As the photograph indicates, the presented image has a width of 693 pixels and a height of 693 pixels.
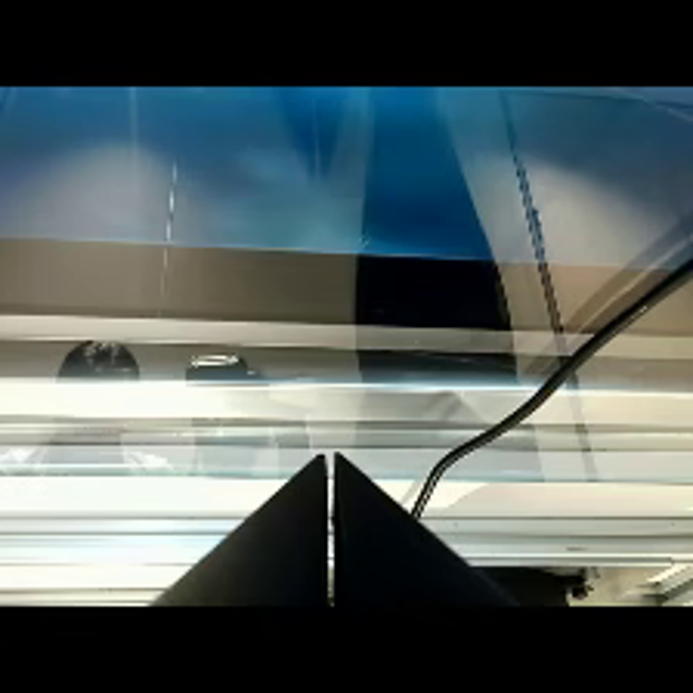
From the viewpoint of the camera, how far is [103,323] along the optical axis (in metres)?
0.367

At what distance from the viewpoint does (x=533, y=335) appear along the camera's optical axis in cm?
39.9

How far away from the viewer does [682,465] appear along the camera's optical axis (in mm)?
440

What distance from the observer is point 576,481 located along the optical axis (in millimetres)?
443

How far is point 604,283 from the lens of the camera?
1.323 feet

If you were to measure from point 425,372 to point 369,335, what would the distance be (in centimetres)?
4.0

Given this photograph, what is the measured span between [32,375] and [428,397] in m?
0.215

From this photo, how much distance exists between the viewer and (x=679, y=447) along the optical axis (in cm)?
43.6

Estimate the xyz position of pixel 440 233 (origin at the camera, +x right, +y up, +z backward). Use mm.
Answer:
(79, 85, -398)

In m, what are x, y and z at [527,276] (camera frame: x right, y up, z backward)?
(0.128, 0.061, -0.402)

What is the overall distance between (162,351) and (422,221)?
0.161 meters

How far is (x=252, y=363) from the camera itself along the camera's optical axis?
380mm

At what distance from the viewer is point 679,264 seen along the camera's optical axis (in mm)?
410

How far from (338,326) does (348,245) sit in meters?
0.046

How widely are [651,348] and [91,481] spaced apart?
33.5 cm

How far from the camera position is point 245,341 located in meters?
0.378

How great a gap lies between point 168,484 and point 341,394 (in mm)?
121

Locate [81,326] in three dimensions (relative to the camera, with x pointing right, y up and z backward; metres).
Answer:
(-0.113, 0.030, -0.365)
